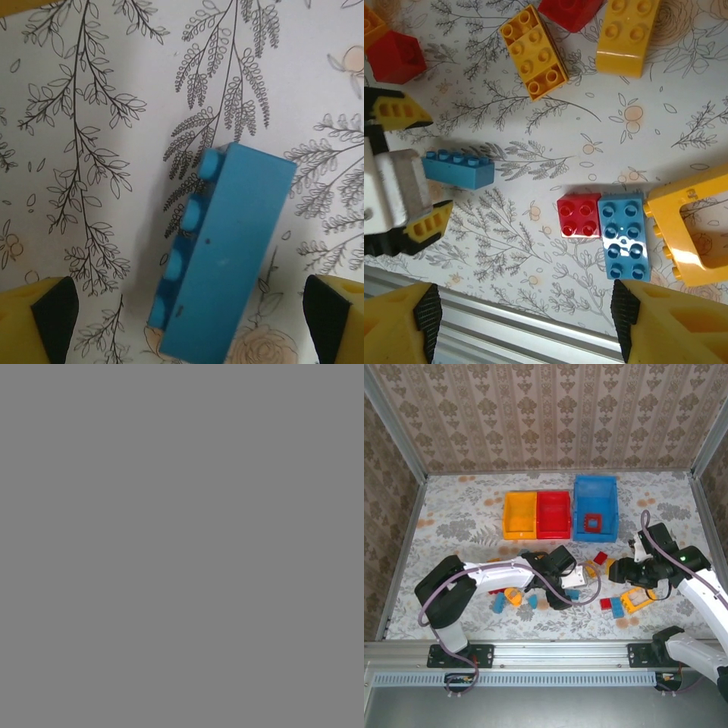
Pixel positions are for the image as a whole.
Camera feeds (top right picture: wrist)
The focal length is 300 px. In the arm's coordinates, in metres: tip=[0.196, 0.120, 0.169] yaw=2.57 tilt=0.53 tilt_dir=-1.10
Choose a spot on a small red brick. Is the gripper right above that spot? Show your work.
Small red brick: at (580, 215)
Spot straight below the gripper: (609, 197)
Gap right in the picture ≈ -0.022 m
Gap up in the picture ≈ -0.016 m
Picture right, in the arm's axes = (cos(yaw), sin(yaw)) = (cos(2.57), sin(2.57)) = (-0.841, 0.541)
Picture up, in the arm's axes = (-sin(yaw), cos(yaw)) = (-0.541, -0.841)
Move = gap right · picture right + gap up · picture up = -0.022 · (-0.841, 0.541) + (-0.016) · (-0.541, -0.841) = (0.027, 0.002) m
Goal = tip + move = (0.196, 0.120) + (0.027, 0.002) = (0.223, 0.122) m
Distance to move = √(0.027² + 0.002²) = 0.027 m
Lined up (within 0.02 m)? 0.027 ≥ 0.02, so no
